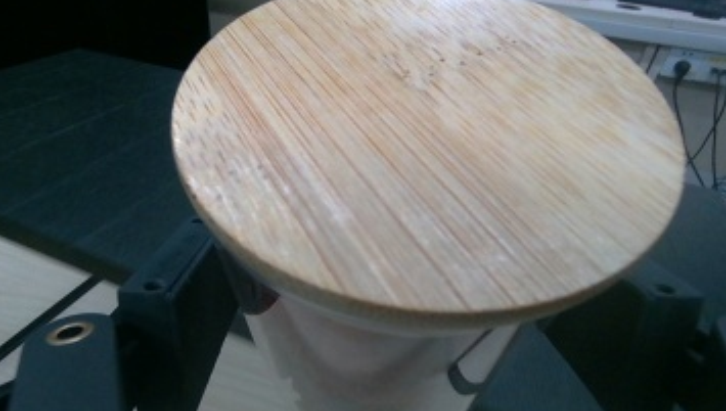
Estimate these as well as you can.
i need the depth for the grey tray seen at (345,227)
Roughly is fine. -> I can't tell, because I don't see any grey tray.
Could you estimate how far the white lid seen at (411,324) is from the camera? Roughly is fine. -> I don't see the white lid anywhere in the frame.
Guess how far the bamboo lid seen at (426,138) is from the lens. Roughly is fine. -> 60 mm
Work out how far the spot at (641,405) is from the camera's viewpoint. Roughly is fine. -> 78 mm
